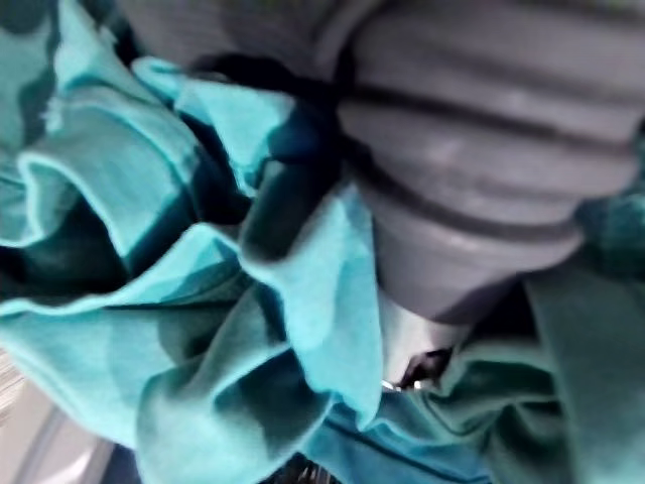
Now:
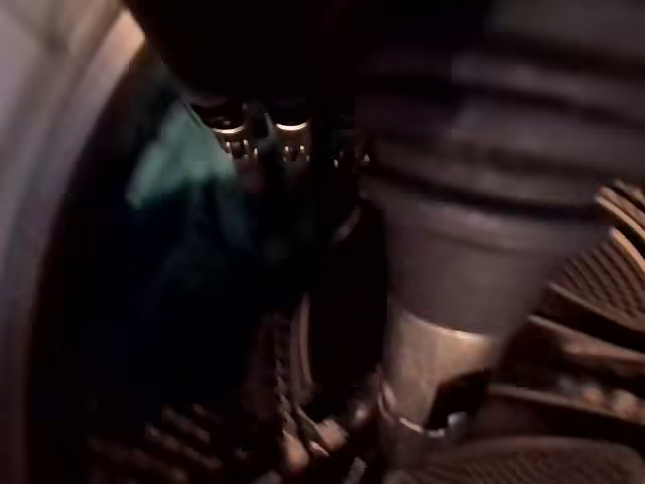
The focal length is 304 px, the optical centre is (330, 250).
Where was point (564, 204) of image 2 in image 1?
on the gripper
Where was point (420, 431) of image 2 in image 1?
on the gripper
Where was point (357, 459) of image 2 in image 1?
out of view
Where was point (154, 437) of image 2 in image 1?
out of view
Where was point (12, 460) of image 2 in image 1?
out of view
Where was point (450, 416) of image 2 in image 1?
on the gripper
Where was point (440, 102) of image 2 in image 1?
on the gripper
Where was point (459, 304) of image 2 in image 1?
on the gripper
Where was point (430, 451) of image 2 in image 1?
on the gripper
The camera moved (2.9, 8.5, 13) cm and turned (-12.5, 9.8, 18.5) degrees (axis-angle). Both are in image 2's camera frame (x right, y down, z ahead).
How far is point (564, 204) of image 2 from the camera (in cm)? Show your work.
In image 1: it moves with the camera, so can't triangulate
Estimated depth: about 5.0 cm
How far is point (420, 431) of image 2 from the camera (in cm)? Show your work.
In image 1: it moves with the camera, so can't triangulate
Estimated depth: about 9.1 cm
